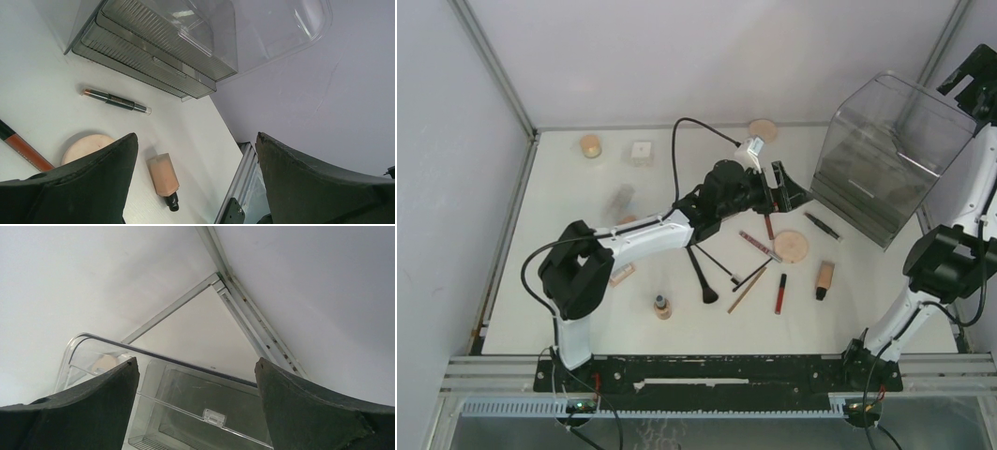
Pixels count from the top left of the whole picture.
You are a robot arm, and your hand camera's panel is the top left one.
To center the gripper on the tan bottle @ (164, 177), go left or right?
Confirmed: left.

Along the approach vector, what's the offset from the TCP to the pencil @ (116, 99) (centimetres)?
I'd say 14 centimetres.

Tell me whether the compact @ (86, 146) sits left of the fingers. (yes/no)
Yes.

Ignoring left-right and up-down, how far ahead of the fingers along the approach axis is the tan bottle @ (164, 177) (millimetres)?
That'd be 52 millimetres.

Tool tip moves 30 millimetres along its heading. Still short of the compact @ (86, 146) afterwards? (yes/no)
Yes.

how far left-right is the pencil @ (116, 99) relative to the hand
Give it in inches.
From here, 5 inches left.

